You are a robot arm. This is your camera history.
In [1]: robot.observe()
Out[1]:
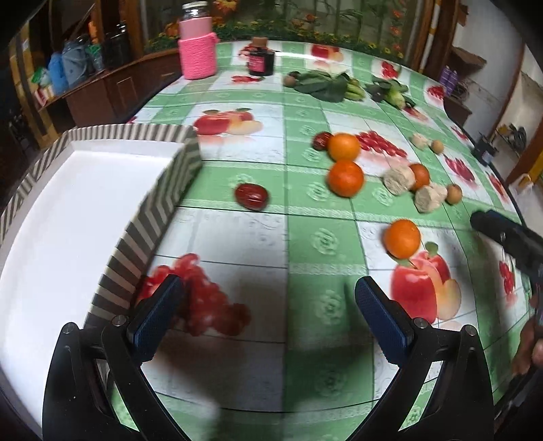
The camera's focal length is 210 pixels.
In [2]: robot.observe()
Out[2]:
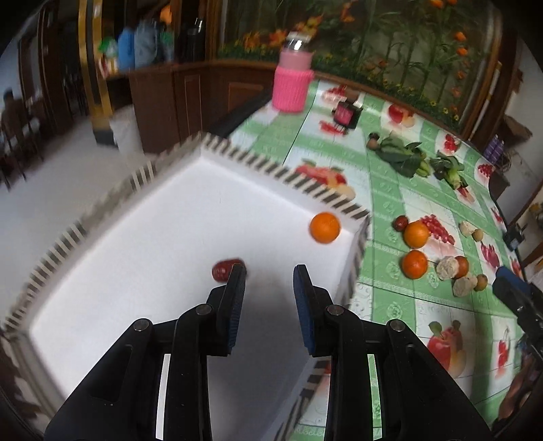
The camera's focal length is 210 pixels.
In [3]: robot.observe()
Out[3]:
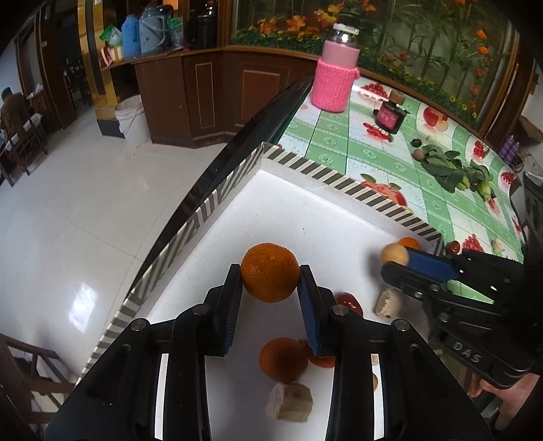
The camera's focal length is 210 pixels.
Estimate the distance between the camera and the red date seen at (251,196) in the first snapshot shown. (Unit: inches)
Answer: The depth is 6.1 in.
